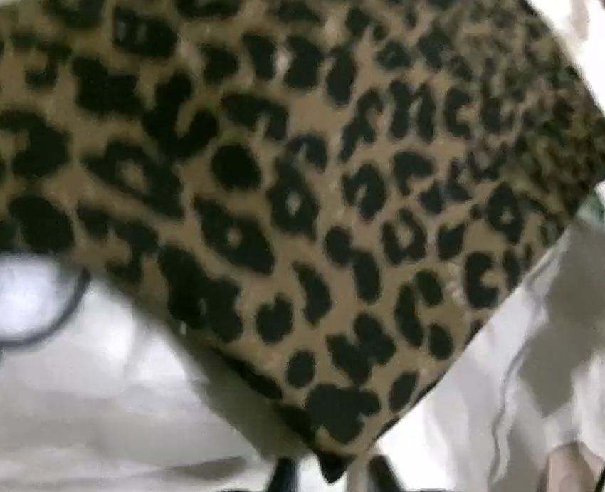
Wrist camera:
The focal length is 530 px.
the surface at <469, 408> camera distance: 0.221 metres
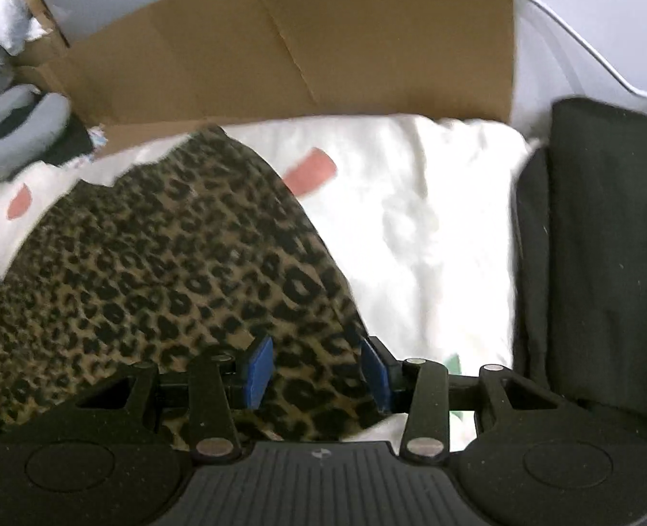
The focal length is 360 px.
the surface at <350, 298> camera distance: 0.239 metres
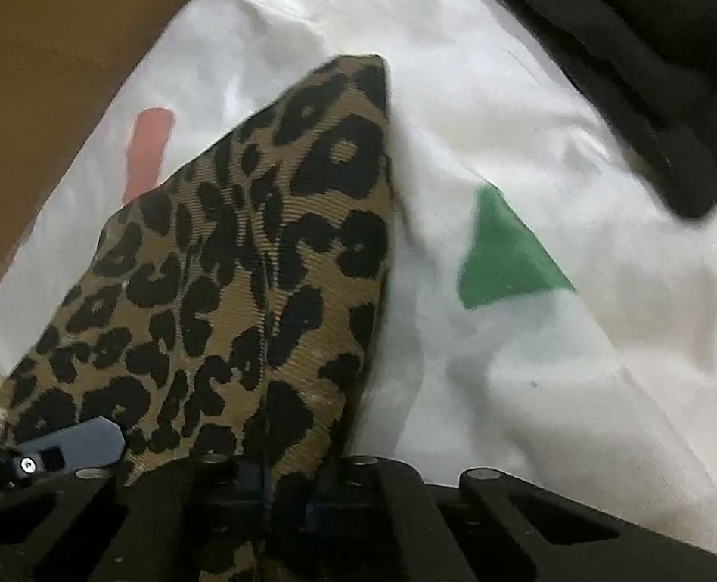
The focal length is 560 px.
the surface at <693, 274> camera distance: 0.098 metres
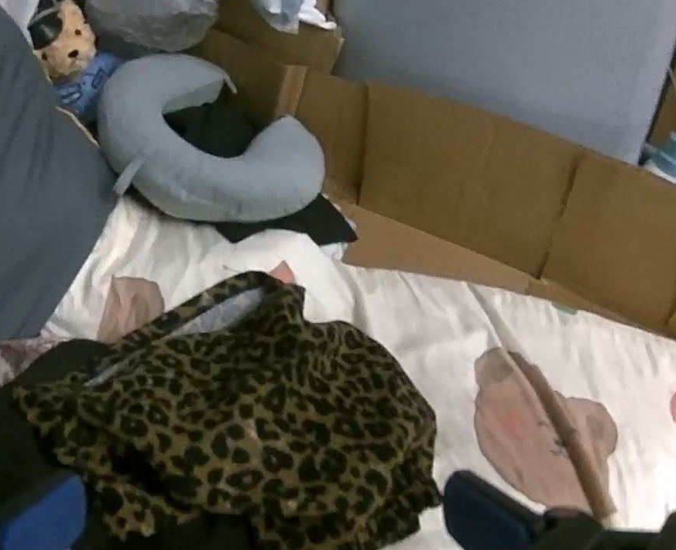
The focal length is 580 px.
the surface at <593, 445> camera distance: 0.578 metres
